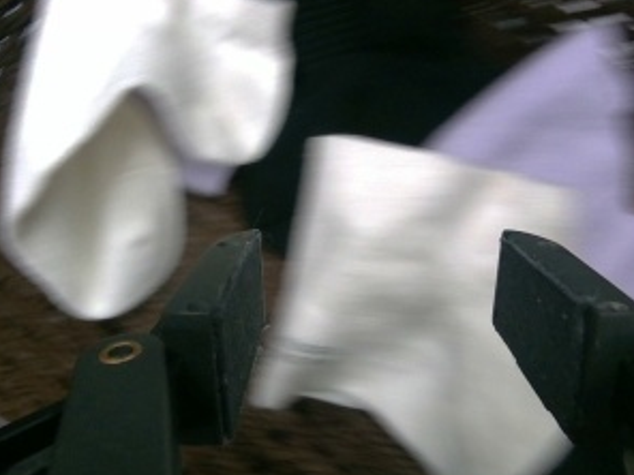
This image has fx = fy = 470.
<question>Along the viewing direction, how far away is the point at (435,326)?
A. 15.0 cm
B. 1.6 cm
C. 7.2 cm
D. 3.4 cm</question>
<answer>A</answer>
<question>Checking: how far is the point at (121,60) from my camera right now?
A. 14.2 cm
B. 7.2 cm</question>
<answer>A</answer>
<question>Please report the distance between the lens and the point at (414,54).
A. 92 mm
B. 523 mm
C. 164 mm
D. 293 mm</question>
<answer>C</answer>
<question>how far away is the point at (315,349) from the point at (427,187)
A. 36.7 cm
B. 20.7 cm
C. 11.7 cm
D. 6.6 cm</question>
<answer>D</answer>
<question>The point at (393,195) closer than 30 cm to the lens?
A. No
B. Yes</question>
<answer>B</answer>
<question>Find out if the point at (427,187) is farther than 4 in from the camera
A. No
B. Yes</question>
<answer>B</answer>
